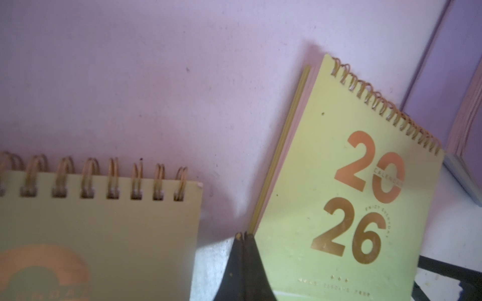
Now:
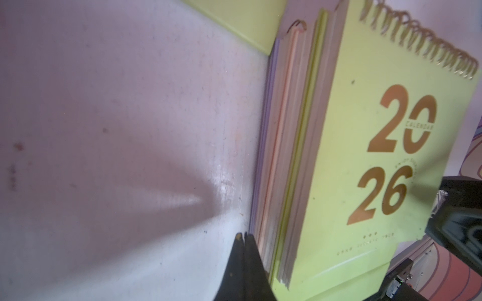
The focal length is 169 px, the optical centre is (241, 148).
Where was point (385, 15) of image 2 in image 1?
moved
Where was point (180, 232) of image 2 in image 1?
out of view
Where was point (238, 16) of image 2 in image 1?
out of view
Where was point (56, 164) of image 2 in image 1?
out of view
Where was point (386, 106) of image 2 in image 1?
moved
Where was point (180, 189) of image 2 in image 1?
out of view
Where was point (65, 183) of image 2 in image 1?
out of view
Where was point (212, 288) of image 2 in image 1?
out of view
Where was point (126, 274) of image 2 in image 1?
out of view
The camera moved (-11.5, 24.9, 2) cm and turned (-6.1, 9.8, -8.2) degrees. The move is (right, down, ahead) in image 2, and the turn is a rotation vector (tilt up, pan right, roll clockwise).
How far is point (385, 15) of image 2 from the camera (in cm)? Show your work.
Match in image 1: it moved, so can't triangulate
Depth ≈ 7.1 cm
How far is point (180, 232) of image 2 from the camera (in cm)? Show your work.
Match in image 1: out of view, so can't triangulate
Depth ≈ 9.9 cm
